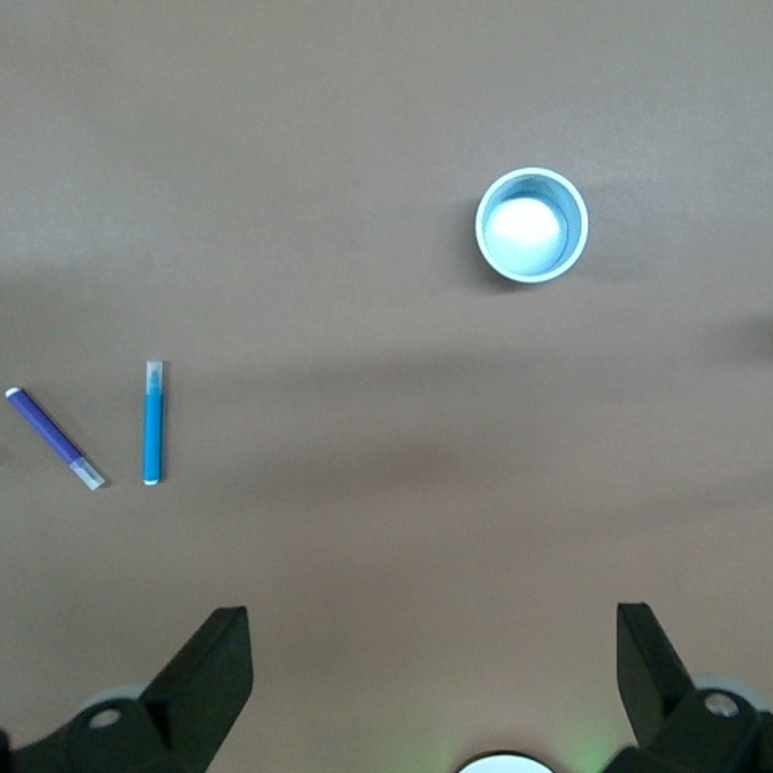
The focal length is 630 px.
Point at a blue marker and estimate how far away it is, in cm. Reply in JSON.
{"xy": [18, 398], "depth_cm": 63.6}
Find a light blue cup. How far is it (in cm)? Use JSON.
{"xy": [530, 218], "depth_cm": 57.8}
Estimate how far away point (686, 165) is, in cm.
57.6
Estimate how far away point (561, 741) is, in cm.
70.2
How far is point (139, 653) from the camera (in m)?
0.701
